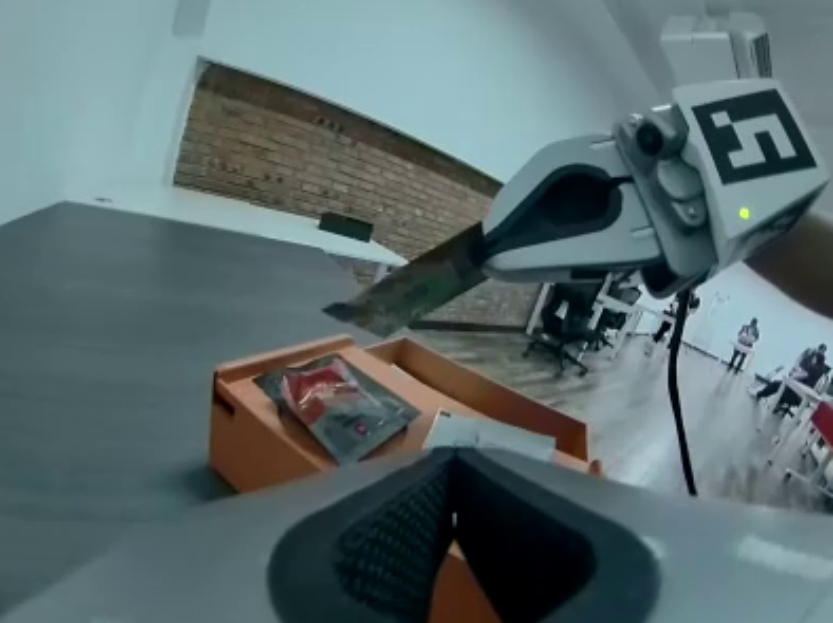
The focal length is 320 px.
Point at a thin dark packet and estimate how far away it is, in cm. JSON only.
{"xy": [406, 294], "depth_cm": 18.4}
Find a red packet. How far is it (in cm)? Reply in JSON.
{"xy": [322, 400], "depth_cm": 18.1}
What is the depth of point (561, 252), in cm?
15.8
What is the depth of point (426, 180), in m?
2.17
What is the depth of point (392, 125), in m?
1.77
